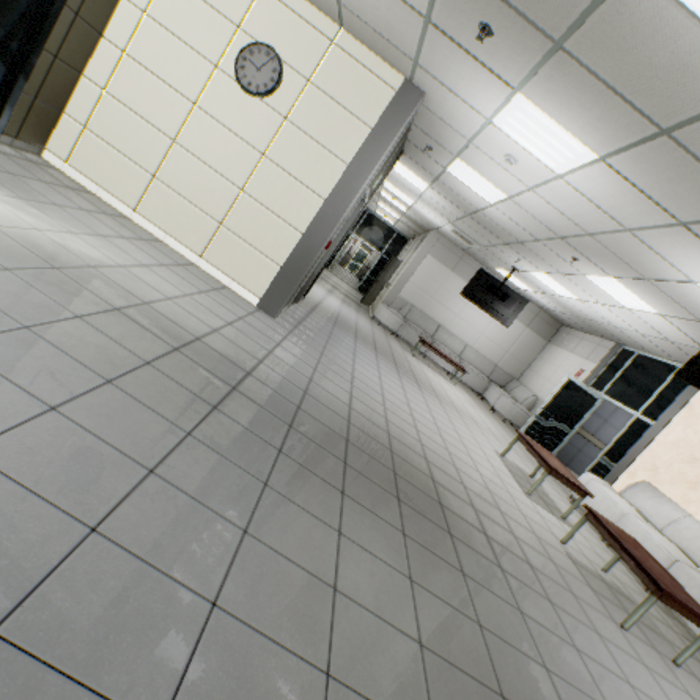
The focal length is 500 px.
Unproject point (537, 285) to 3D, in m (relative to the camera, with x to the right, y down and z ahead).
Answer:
(4.63, -1.55, 12.67)

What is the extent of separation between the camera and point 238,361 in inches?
169

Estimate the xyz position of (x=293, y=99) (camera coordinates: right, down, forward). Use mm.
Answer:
(-690, -2993, 6264)

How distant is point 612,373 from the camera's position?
11962 millimetres

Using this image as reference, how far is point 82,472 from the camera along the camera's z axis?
1.93m

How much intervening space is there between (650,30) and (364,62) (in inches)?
151

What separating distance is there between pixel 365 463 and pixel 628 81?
3295 millimetres

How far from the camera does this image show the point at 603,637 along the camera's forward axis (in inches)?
156

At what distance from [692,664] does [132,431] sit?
228 inches

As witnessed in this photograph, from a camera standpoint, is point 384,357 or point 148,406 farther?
point 384,357

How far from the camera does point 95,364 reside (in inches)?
107

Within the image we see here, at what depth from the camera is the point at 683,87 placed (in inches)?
129

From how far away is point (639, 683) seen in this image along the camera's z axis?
3.59 meters

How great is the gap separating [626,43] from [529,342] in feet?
44.5

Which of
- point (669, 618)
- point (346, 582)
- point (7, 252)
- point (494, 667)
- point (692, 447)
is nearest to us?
point (346, 582)

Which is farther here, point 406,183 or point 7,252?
point 406,183

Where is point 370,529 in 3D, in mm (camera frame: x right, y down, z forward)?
(125, 1120, 3056)

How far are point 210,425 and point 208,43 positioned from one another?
5.27 m

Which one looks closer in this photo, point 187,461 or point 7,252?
point 187,461

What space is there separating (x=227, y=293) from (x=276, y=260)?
79 centimetres

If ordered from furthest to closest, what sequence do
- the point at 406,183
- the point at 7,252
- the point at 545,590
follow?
the point at 406,183 → the point at 545,590 → the point at 7,252

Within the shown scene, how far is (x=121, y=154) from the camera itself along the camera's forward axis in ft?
21.0

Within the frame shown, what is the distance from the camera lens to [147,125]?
6347 mm
